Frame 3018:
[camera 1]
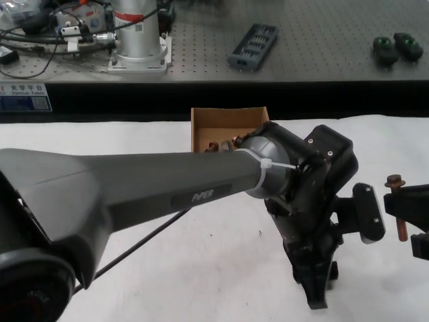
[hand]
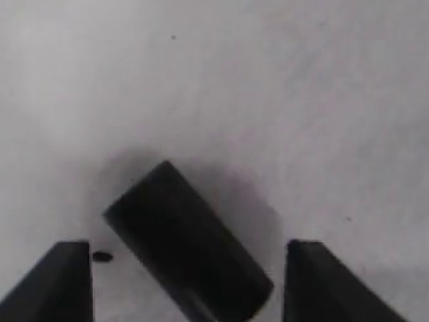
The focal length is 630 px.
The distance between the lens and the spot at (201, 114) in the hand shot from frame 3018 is 0.14 m.
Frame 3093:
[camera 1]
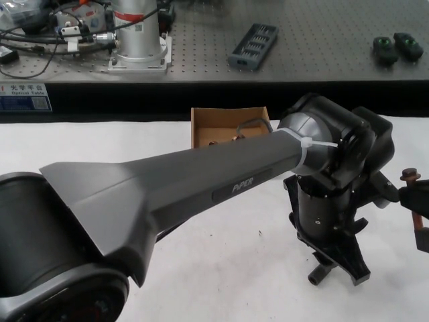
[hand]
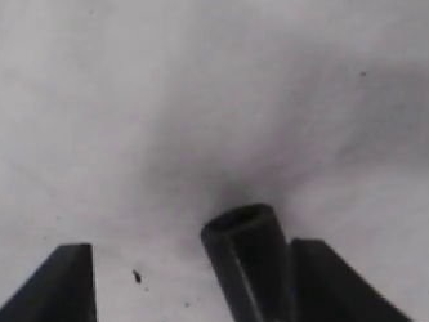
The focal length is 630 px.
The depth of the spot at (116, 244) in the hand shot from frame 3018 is 0.14 m.
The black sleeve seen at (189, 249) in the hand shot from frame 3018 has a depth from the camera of 0.13 m.
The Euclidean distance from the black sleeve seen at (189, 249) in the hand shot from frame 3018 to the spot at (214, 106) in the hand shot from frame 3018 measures 0.03 m.
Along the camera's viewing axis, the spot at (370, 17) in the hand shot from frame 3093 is 0.14 m out.
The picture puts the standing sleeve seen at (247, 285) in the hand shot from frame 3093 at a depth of 0.14 m.
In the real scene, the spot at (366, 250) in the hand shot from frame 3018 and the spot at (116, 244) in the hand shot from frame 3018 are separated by 0.05 m, point to point.
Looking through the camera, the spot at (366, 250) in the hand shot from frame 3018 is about 0.14 m away.
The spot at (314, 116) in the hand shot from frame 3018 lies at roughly 0.14 m from the camera.
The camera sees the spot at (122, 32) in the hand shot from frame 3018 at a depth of 0.14 m.
